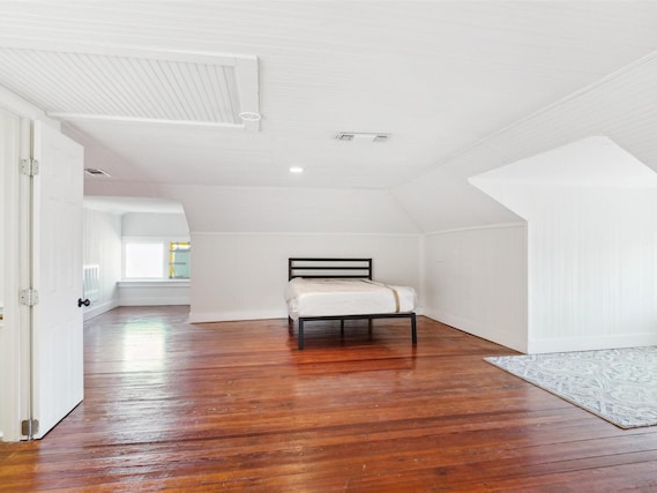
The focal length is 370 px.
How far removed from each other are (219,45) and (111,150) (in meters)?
2.60

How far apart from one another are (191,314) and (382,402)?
14.8 feet

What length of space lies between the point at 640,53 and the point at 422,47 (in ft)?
3.76

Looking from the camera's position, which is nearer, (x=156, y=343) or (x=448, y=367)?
(x=448, y=367)

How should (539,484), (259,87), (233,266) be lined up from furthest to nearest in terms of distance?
1. (233,266)
2. (259,87)
3. (539,484)

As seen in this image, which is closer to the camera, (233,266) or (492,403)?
(492,403)

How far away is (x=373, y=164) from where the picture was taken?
4.38 m

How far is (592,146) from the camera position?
10.2 feet

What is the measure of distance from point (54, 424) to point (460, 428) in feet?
9.25

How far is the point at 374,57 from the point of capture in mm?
1965

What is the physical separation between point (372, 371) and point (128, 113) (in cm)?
315

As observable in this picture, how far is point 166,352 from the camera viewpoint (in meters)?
4.63

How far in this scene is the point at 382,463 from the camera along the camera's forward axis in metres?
2.14

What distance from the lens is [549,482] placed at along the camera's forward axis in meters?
1.95

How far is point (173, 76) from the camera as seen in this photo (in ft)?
7.29

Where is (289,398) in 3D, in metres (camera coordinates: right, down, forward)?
(-0.32, 1.27, 3.12)

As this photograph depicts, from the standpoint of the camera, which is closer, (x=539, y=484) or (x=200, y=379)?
(x=539, y=484)

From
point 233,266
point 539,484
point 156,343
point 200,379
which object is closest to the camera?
point 539,484

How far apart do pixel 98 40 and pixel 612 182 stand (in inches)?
210

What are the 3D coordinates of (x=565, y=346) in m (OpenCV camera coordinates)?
(2.90, 1.23, 4.44)

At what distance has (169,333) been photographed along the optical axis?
5.71 m

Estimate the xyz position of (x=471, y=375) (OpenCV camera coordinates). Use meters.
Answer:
(1.41, 1.27, 3.61)

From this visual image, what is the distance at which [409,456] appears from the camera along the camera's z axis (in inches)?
86.9
